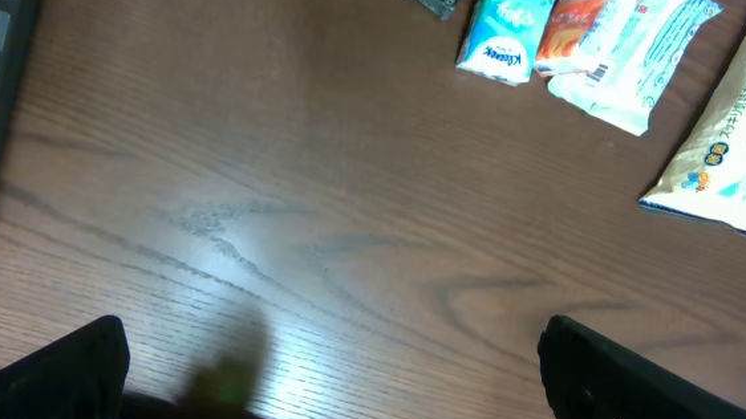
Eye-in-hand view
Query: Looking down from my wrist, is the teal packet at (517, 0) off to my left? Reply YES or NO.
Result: NO.
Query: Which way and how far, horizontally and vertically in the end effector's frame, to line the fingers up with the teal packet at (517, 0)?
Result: Right 13.9 centimeters and up 5.8 centimeters.
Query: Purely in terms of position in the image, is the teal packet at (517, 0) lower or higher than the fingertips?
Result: Higher.
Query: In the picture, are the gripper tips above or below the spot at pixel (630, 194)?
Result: Below.
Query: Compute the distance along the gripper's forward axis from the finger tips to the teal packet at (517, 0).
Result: About 27.6 centimeters.
